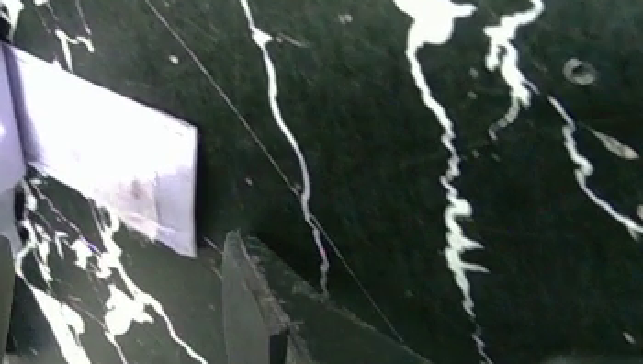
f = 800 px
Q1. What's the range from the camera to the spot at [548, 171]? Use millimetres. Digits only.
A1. 113

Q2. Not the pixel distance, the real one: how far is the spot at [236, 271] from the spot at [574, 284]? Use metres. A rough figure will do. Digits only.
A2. 0.05

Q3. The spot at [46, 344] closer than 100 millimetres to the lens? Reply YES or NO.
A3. NO

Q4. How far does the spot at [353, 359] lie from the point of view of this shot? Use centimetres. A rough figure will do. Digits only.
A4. 9

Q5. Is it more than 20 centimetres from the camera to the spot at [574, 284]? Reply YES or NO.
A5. NO

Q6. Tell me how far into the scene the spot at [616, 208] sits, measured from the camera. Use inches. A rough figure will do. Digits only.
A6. 4

